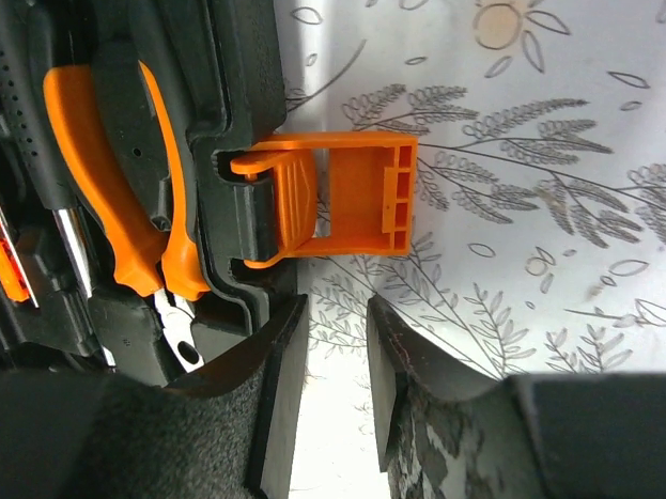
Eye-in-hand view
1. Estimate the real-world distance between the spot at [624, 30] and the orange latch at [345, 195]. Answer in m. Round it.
0.08 metres
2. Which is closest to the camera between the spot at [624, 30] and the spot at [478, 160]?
the spot at [624, 30]
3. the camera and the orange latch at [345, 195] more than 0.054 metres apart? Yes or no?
yes
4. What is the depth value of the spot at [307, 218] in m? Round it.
0.13 metres
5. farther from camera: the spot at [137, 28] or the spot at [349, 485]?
the spot at [349, 485]
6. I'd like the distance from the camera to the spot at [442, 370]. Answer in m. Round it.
0.08 metres
